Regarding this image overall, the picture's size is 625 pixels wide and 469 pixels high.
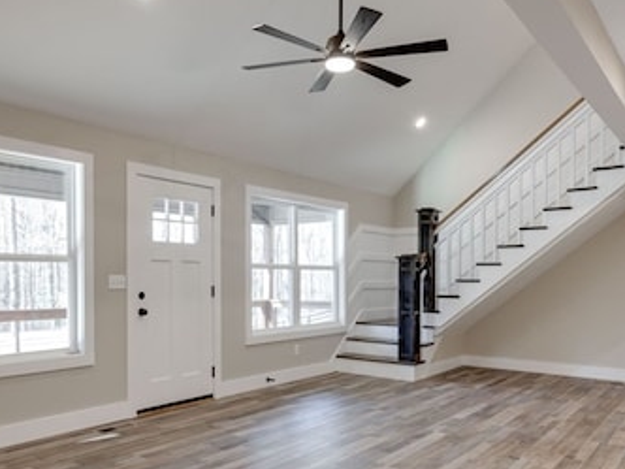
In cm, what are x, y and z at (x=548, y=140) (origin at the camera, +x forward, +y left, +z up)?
(671, -261, 102)

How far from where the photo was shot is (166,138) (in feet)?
17.9

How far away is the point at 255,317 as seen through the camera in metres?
6.57

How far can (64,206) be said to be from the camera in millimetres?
4800

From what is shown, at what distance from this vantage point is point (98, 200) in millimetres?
4911

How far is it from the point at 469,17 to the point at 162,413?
4845 millimetres

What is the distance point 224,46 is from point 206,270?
7.16 feet

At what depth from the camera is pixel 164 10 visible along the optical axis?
4117 millimetres

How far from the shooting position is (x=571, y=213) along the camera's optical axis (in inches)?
241

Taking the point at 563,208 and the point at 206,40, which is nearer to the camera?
the point at 206,40

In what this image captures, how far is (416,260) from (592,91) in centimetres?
354

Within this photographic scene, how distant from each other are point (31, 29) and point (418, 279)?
4604 mm

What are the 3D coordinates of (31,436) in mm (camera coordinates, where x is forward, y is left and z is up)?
(4262, 2138, -1530)

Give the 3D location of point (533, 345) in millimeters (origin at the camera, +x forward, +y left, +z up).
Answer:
(7575, -2852, -1455)

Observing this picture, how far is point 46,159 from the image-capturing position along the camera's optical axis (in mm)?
4600

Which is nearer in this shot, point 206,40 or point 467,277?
point 206,40

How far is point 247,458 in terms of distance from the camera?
3.86 meters

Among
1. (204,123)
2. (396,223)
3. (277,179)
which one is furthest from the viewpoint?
(396,223)

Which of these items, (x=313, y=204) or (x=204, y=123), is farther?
(x=313, y=204)

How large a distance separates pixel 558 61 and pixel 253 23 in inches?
96.1

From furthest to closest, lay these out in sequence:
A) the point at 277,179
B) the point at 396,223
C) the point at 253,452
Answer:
the point at 396,223 → the point at 277,179 → the point at 253,452

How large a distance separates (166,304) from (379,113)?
3.18 m

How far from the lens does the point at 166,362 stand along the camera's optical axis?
5.35 metres
